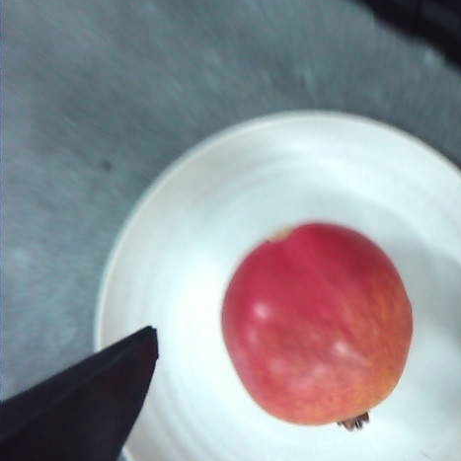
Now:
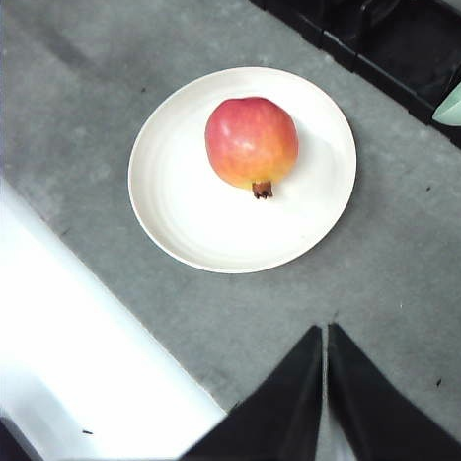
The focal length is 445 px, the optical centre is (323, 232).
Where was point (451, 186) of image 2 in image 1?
out of view
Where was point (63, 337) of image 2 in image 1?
out of view
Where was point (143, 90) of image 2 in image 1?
[107, 166]
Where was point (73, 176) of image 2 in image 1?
[23, 341]
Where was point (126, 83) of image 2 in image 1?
[77, 155]
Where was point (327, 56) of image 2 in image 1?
[428, 55]
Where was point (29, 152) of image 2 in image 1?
out of view
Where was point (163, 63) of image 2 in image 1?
[131, 108]
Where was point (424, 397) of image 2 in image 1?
out of view
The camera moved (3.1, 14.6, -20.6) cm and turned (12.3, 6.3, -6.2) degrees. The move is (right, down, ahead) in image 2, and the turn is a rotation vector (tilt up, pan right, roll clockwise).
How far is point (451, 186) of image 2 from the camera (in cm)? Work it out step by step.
Match in image 1: out of view, so can't triangulate
Estimated depth ≈ 40.7 cm
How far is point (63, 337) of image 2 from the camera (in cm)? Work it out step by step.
Match in image 1: out of view, so can't triangulate
Estimated depth ≈ 37.2 cm
